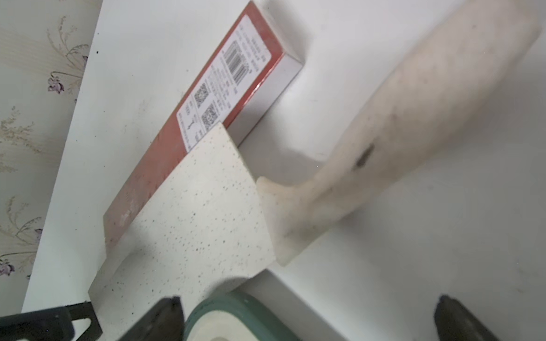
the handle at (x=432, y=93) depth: 9.8 centimeters.
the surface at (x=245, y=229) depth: 15.4 centimeters.
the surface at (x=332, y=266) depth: 12.6 centimeters.
